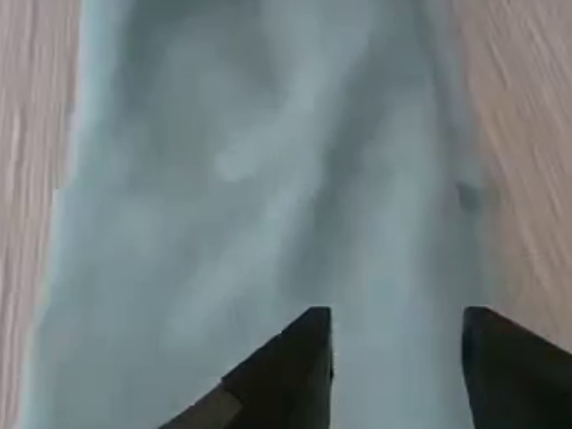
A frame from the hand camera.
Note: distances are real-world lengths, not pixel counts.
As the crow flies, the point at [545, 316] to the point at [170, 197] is 0.114 m.
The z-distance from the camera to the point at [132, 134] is 0.194 m.
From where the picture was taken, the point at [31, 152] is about 0.195 m away.
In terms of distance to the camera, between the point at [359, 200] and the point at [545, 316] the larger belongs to the point at [359, 200].
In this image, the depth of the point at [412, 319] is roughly 0.154 m.
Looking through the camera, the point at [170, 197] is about 0.181 m away.
